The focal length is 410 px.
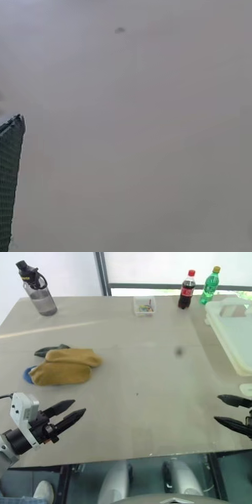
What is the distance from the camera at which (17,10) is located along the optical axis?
367 millimetres

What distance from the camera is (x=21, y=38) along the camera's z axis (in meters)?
0.329

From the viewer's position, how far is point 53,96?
0.870 feet

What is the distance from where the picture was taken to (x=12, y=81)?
0.287 m

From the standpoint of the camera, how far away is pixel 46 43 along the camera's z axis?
1.036 feet

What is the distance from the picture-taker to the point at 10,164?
0.289 ft

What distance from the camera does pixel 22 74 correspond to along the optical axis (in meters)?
0.291
